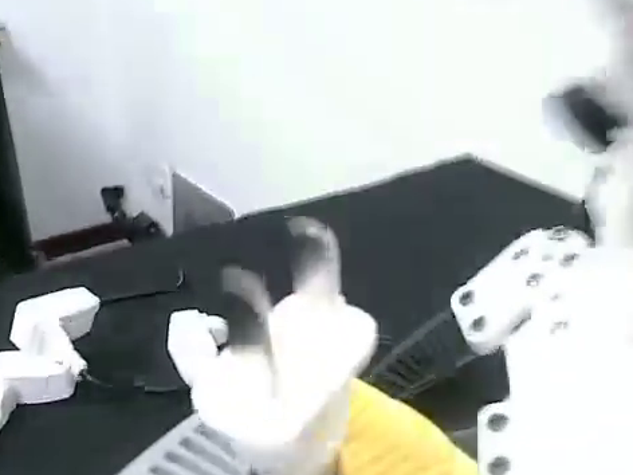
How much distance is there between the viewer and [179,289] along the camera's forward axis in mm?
505

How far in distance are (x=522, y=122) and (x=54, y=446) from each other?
0.63 m

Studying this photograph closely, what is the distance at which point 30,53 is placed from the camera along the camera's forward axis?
4.679ft

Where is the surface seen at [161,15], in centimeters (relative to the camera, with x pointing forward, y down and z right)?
(124.9, -44.1, -30.8)

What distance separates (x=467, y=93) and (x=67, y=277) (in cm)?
54.6

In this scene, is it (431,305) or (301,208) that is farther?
(301,208)

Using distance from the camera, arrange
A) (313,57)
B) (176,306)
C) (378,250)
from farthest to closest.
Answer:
(313,57) > (378,250) > (176,306)

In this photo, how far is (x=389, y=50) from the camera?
87.0cm

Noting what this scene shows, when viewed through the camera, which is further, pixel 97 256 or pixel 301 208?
pixel 301 208

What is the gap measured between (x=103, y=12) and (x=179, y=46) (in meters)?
0.30

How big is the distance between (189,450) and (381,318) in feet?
1.31

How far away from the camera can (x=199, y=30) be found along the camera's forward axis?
1172mm

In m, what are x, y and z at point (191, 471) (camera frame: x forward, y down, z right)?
(0.091, 0.035, -0.019)

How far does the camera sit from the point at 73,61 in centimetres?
145.7

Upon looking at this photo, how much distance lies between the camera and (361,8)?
88.1cm

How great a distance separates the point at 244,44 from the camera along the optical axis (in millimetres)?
1091

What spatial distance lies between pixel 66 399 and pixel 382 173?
648 mm

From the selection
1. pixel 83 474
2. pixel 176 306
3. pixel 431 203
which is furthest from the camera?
pixel 431 203

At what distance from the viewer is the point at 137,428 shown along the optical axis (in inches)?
14.84

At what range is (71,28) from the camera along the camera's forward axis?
142.5 centimetres

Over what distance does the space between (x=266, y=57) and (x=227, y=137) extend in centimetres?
21.9

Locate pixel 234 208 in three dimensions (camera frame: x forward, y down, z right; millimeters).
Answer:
(1284, -60, -172)

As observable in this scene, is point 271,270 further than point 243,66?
No
